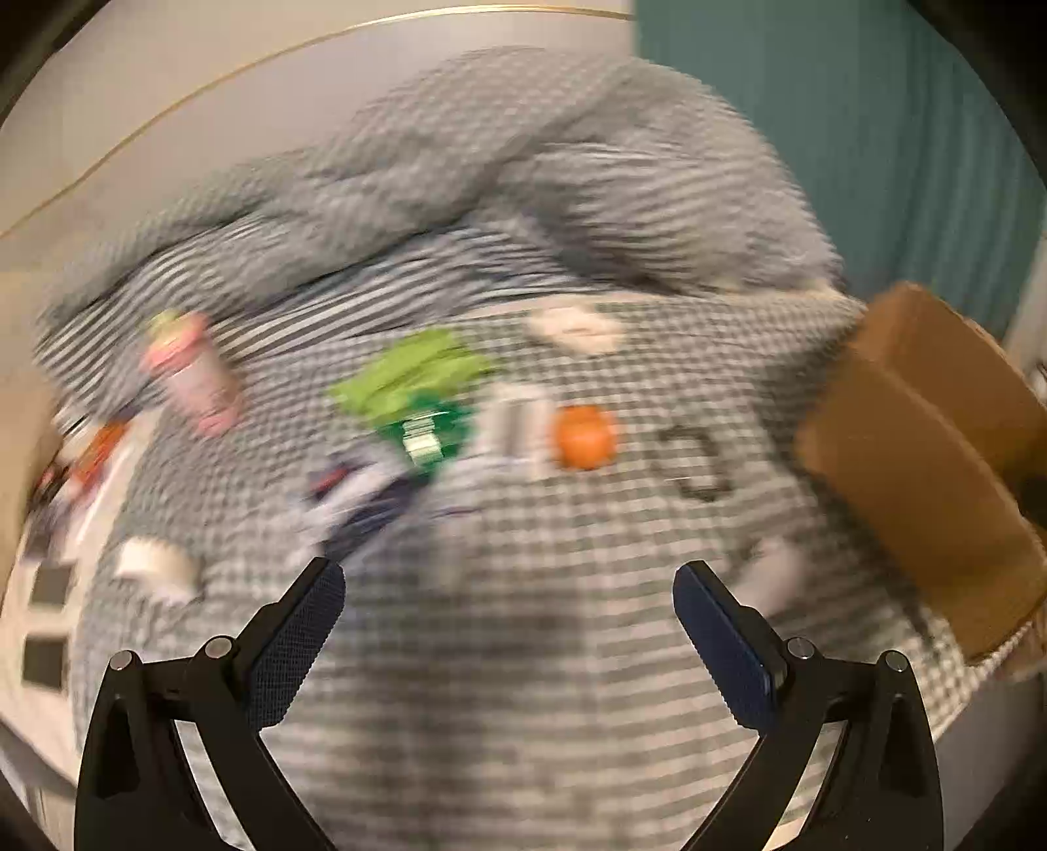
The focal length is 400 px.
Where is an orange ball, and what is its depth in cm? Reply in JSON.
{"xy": [585, 435], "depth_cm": 31.0}
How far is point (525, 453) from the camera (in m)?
0.324
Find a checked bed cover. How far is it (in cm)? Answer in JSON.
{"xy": [524, 687], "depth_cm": 22.0}
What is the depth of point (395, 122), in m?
0.297
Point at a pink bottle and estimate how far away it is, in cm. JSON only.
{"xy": [194, 384], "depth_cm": 34.3}
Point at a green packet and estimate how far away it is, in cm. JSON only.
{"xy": [412, 379], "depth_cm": 36.9}
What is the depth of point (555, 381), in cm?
39.8
